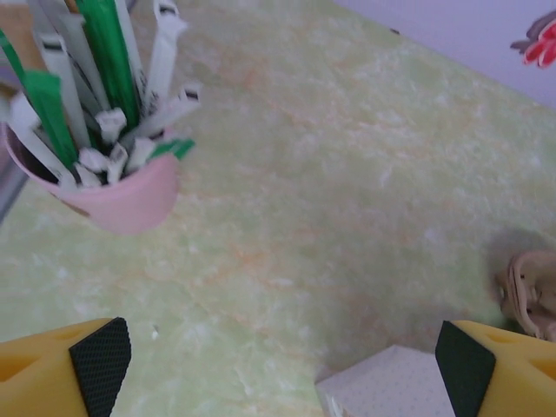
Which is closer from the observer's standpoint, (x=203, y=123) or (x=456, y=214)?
(x=203, y=123)

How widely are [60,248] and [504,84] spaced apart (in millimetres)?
694

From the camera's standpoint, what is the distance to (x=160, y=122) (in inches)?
9.38

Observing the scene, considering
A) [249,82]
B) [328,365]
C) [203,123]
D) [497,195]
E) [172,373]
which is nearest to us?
[172,373]

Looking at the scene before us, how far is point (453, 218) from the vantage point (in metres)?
0.479

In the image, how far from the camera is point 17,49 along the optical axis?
171 mm

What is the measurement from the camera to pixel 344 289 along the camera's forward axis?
0.415 m

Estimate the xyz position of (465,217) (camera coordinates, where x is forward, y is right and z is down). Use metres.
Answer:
(0.485, 0.267, 0.013)

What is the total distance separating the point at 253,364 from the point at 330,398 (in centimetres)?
8.8

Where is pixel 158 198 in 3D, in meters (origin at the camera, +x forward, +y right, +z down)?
(0.315, -0.110, -0.009)

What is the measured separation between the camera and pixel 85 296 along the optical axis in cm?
34.8

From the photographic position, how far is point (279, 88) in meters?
0.466

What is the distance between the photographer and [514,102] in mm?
568

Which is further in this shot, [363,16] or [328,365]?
[363,16]

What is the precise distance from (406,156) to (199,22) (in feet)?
1.125

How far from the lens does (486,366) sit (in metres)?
0.073

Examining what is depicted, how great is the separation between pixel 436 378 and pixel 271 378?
168 mm

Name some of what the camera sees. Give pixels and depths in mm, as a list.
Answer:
- pink straw cup (130, 195): 255 mm
